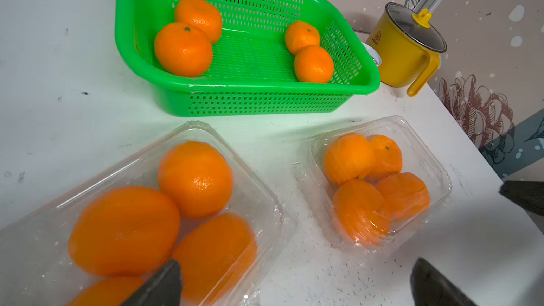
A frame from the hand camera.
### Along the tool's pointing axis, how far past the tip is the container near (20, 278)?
6 centimetres

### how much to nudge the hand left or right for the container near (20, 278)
22 centimetres to the left

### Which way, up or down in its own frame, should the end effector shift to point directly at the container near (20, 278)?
down

